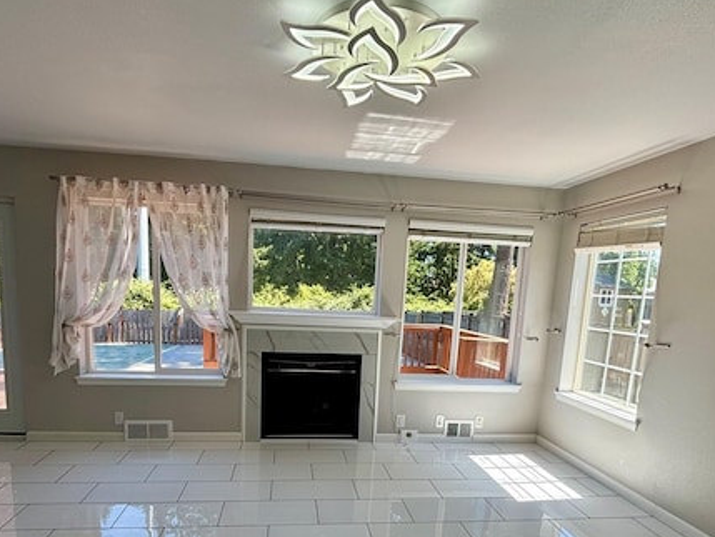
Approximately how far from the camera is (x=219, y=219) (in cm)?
326

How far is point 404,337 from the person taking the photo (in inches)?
147

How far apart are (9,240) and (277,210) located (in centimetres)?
220

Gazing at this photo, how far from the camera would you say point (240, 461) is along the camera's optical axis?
2982 mm

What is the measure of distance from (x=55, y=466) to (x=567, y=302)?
4.35 meters

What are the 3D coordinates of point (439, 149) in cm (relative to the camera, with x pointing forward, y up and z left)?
(288, 83, -56)

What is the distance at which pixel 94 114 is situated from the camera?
2362 millimetres

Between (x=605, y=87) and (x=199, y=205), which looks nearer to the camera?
(x=605, y=87)

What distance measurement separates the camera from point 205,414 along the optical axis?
131 inches

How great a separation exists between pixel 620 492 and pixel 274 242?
3298mm

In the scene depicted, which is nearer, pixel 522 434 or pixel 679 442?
pixel 679 442

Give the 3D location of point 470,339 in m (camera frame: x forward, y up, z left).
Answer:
(3.92, -0.72, -1.10)

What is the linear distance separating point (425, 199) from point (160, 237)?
7.58 feet

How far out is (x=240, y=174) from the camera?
10.9 feet

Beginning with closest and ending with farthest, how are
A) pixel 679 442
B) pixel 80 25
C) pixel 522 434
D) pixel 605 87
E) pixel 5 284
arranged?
pixel 80 25 < pixel 605 87 < pixel 679 442 < pixel 5 284 < pixel 522 434

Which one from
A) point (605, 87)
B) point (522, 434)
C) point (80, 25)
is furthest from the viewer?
point (522, 434)

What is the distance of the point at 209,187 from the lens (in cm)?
323

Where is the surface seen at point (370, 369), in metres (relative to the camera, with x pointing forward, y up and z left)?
(3.55, -0.93, -0.10)

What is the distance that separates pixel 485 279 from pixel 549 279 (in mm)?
566

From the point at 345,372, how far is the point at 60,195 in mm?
2750

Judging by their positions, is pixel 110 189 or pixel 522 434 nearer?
pixel 110 189

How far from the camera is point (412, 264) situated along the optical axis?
3747 mm

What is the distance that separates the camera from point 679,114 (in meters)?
2.23
